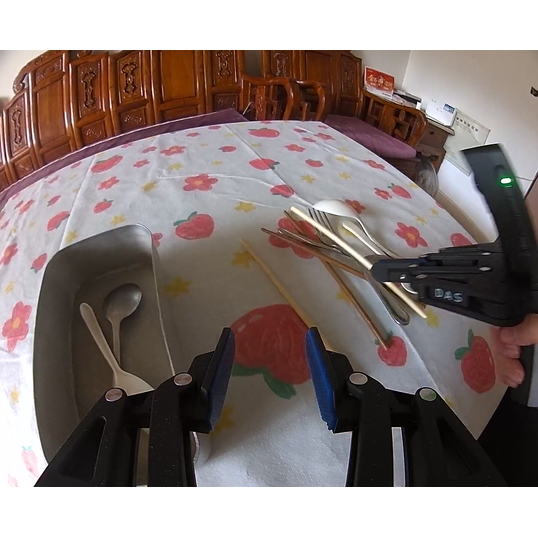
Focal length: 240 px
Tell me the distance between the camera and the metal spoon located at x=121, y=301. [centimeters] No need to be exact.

20 cm.

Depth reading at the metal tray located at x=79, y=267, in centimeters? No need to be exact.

Around 19 cm.

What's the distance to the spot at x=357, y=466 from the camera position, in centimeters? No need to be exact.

The depth is 4 cm.

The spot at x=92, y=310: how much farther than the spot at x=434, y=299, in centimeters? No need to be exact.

Around 6 cm, I think.

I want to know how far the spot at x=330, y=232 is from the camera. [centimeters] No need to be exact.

It's about 28 cm away.

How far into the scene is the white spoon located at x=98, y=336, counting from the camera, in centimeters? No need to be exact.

16 cm, roughly.

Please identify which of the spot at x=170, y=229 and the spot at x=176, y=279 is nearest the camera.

Should be the spot at x=176, y=279.

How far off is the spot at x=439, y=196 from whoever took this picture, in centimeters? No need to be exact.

The depth is 144 cm.

